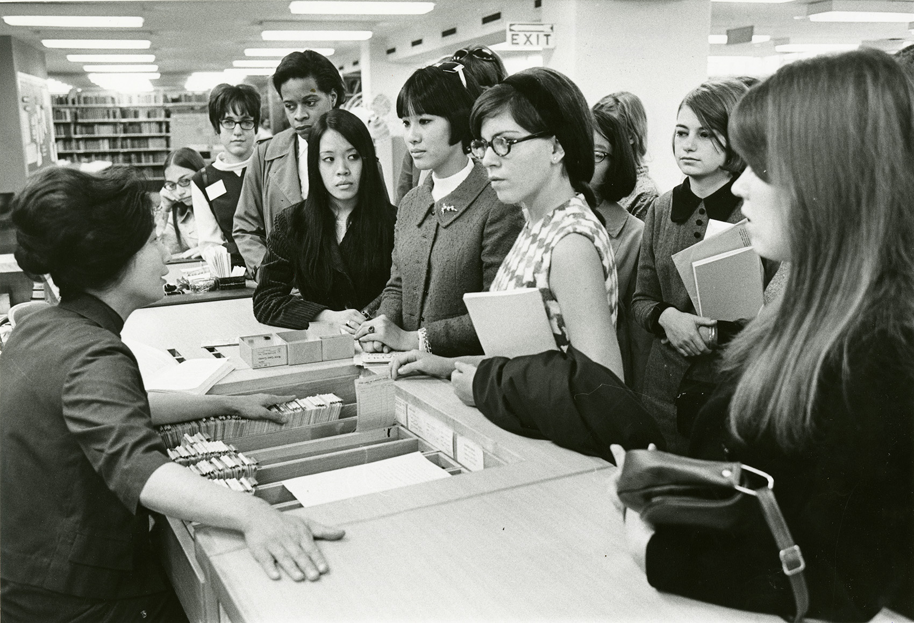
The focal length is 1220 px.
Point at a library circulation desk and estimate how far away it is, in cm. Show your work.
Pixel: (414, 530)
Edges: (123, 332), (886, 617)
Size in the image = sqrt((886 - 123)^2 + (617 - 332)^2) = 814 px
Actual size: about 106.9 cm
Distance from the camera = focal length * actual size / size in the image = 1220 * 106.9 / 814 = 160.2 cm
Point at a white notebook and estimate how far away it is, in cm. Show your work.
Pixel: (510, 322)
Edges: (463, 302), (555, 339)
Size in the image = sqrt((555 - 463)^2 + (339 - 302)^2) = 99 px
Actual size: about 15.7 cm
Distance from the camera = focal length * actual size / size in the image = 1220 * 15.7 / 99 = 193.5 cm
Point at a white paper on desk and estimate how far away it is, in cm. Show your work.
Pixel: (363, 479)
Edges: (290, 491), (445, 471)
Size in the image = sqrt((445 - 290)^2 + (491 - 471)^2) = 156 px
Actual size: about 24.5 cm
Distance from the camera = focal length * actual size / size in the image = 1220 * 24.5 / 156 = 191.6 cm
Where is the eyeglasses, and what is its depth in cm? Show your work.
Pixel: (500, 144)
Edges: (470, 150), (551, 134)
Size in the image = sqrt((551 - 470)^2 + (150 - 134)^2) = 83 px
Actual size: about 13.8 cm
Distance from the camera = focal length * actual size / size in the image = 1220 * 13.8 / 83 = 202.8 cm
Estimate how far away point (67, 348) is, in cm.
169.7
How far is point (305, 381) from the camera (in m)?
2.27
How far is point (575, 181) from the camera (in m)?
2.05
